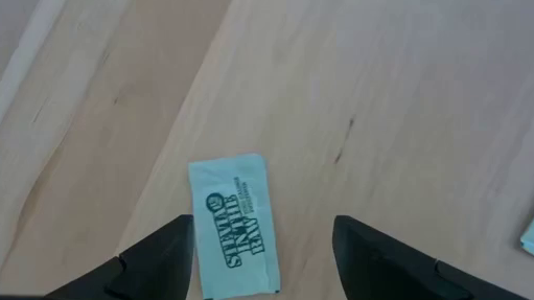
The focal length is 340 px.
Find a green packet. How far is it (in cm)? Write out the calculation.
Position in the image: (236, 250)
Opposite edges: (225, 158), (242, 295)
Size in the image = sqrt((242 - 225)^2 + (295 - 158)^2) = 138 px
Real size ≈ 6.1 cm
Depth = focal length * real size / size in the image = 340 * 6.1 / 138 = 15.0 cm
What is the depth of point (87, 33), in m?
0.173
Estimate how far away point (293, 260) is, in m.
0.148
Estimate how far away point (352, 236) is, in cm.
8.8
